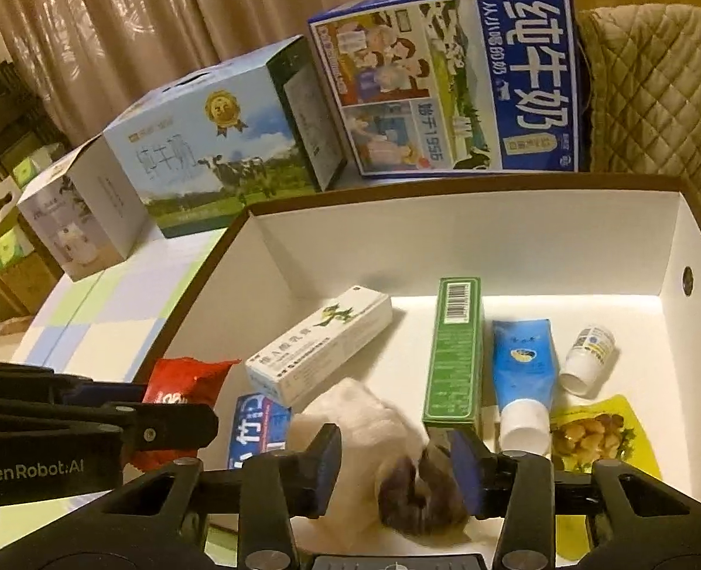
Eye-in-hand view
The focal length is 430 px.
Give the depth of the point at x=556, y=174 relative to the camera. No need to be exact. about 264 millimetres
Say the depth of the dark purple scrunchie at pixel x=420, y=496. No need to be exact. about 231 millimetres
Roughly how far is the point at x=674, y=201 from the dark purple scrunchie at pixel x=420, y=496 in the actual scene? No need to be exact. about 258 millimetres
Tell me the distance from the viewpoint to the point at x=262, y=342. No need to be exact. about 373 millimetres
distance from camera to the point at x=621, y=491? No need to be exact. about 64 millimetres
